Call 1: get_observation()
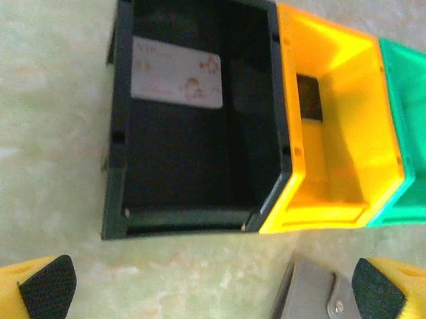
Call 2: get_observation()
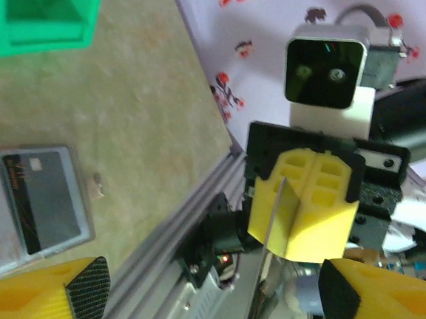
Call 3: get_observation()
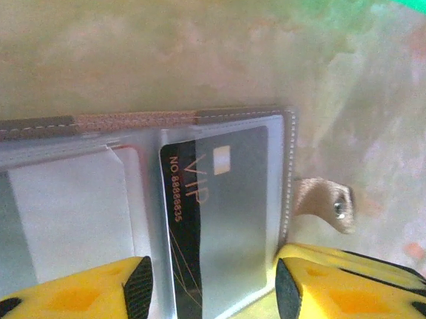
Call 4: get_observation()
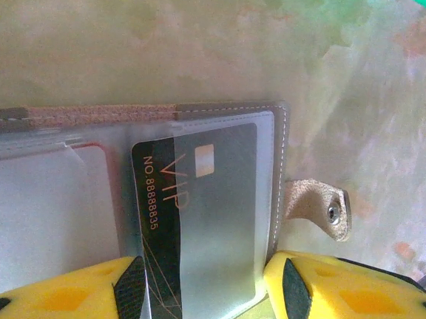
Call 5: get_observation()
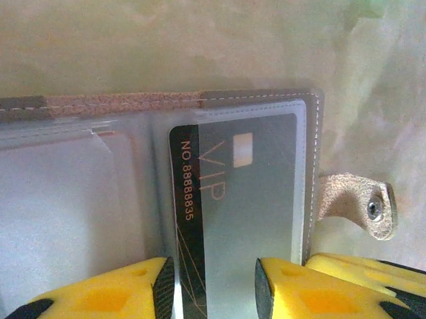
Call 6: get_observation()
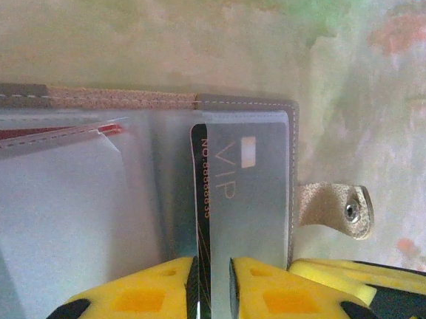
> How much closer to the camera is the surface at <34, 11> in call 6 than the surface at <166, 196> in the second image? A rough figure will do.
36 centimeters.
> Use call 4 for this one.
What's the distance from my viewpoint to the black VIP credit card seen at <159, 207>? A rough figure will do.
10 centimeters.
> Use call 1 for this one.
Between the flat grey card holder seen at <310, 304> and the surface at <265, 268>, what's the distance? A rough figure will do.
5 centimeters.
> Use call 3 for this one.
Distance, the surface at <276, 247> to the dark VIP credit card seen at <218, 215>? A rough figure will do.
5 centimeters.
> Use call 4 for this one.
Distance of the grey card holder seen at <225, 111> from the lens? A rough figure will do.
12 centimeters.
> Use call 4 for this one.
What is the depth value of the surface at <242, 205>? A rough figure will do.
12 centimeters.
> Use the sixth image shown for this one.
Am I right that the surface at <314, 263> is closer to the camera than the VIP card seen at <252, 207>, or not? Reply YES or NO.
NO.
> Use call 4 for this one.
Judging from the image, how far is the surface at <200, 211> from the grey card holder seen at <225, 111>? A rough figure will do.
4 centimeters.
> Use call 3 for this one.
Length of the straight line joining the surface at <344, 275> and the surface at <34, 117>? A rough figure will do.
10 centimeters.
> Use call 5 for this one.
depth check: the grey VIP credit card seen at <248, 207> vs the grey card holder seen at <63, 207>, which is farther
The grey VIP credit card.
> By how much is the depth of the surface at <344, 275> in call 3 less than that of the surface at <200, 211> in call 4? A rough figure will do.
3 centimeters.
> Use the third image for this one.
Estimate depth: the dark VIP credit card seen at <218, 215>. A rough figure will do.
12 centimeters.
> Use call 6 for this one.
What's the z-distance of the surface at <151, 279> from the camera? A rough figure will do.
7 centimeters.
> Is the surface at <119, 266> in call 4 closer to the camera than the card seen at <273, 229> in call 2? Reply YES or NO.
YES.
